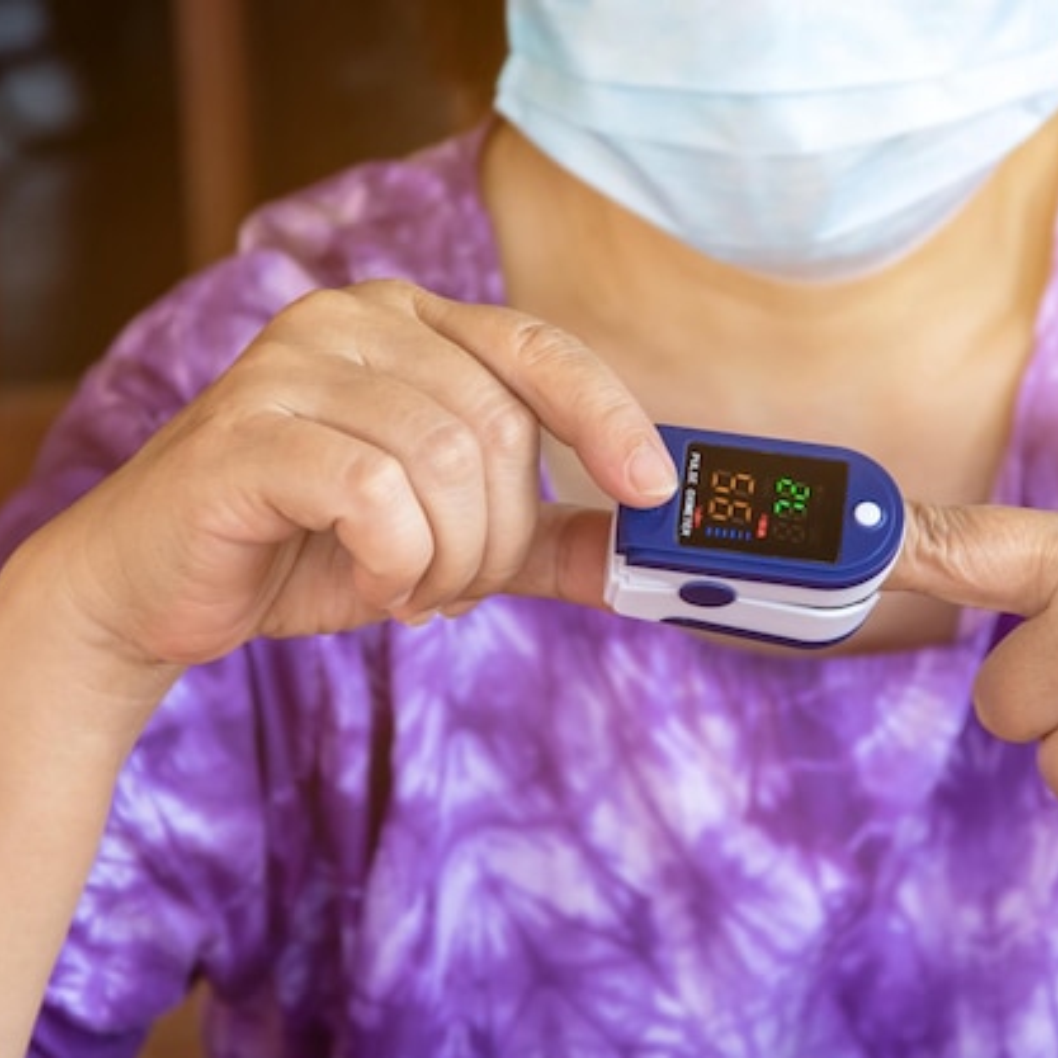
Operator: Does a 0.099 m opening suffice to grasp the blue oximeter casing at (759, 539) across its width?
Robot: yes
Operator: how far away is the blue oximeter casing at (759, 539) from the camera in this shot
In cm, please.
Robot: 52.6 cm
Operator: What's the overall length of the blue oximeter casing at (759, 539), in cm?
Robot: 5.8 cm
